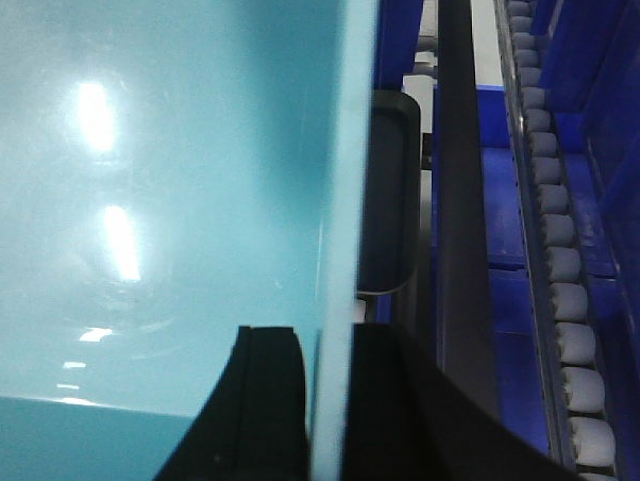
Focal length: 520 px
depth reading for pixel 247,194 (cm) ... 19.9
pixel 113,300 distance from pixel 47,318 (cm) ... 2.5
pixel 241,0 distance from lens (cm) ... 17.4
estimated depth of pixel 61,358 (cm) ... 20.2
